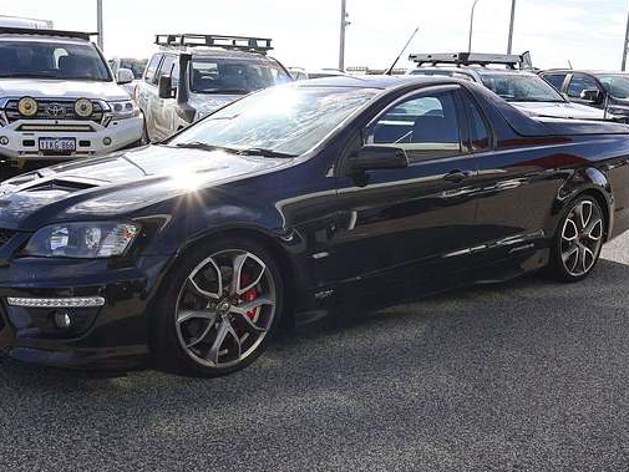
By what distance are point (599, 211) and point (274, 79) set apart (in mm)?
5704

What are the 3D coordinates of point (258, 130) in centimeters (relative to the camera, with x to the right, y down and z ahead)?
(-34, -64, 457)

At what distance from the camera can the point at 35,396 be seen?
343cm

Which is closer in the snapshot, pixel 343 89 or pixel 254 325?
pixel 254 325

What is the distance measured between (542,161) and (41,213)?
11.1ft

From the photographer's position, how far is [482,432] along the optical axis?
10.6 feet

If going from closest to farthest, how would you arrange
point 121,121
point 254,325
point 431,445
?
point 431,445
point 254,325
point 121,121

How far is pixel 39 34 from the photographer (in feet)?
33.0

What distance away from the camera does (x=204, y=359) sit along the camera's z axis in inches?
144

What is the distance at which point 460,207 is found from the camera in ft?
15.3

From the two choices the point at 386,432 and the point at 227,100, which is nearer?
the point at 386,432

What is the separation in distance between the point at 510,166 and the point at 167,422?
288cm

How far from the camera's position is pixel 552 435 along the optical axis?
3.24m

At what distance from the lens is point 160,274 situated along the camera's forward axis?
3415 mm

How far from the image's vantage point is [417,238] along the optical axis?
4.42 meters

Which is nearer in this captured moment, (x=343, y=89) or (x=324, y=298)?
(x=324, y=298)

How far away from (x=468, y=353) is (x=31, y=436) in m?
2.31

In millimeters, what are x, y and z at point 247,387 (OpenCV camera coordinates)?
(-324, 732, 3624)

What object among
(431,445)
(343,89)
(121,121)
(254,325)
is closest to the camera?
(431,445)

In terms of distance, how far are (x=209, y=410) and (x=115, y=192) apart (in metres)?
1.12

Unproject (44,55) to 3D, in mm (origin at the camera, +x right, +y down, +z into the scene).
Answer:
(-3394, -2268, 9404)

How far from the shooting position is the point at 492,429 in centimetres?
328

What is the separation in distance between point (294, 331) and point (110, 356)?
3.41 feet
